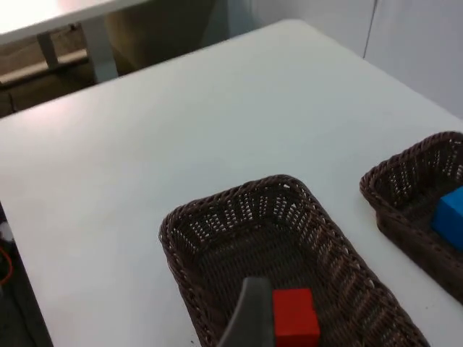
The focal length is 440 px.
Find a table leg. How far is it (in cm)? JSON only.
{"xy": [102, 43], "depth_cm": 119.8}
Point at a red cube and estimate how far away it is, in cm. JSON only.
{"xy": [296, 316], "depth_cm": 43.5}
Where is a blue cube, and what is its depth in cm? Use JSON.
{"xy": [450, 215], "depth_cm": 52.6}
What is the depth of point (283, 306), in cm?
44.3
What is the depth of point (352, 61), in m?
0.863
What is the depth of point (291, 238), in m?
0.560
